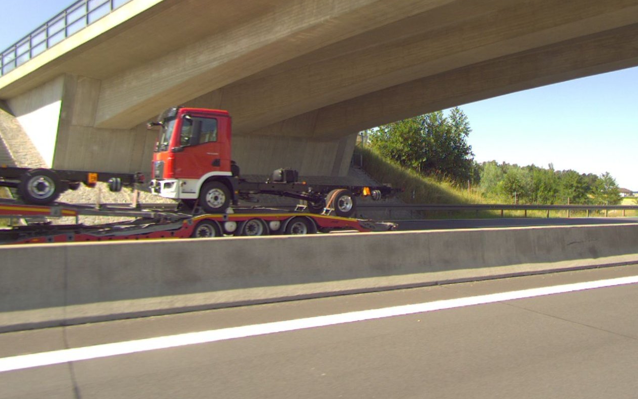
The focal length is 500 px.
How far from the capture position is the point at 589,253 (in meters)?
9.62

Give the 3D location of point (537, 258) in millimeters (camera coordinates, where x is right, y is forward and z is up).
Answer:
(3933, 8868, -1019)

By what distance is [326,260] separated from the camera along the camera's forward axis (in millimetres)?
6875

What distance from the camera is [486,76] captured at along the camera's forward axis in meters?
21.8

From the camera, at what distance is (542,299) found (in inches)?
258

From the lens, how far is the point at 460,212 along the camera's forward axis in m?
29.9

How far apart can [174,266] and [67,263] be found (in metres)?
1.10

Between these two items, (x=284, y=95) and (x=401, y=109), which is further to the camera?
(x=401, y=109)

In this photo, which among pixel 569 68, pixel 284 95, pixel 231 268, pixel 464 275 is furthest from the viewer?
pixel 284 95

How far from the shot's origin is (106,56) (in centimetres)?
2055

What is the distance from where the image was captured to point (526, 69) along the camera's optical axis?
67.8 feet

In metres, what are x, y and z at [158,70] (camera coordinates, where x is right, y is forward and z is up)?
(-6.21, 19.49, 4.81)

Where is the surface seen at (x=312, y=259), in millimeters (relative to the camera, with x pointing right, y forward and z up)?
(-79, 6746, -771)

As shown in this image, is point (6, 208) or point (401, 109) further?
point (401, 109)

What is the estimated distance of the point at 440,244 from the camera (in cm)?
787

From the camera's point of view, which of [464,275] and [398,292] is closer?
[398,292]

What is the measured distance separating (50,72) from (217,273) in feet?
69.8

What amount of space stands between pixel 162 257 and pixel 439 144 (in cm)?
3376

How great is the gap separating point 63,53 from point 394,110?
15.1 meters

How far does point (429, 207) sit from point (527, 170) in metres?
53.9

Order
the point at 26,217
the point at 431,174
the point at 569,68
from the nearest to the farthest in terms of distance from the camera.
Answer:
1. the point at 26,217
2. the point at 569,68
3. the point at 431,174

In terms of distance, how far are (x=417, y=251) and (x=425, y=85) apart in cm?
1769

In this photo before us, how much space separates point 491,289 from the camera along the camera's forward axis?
706cm
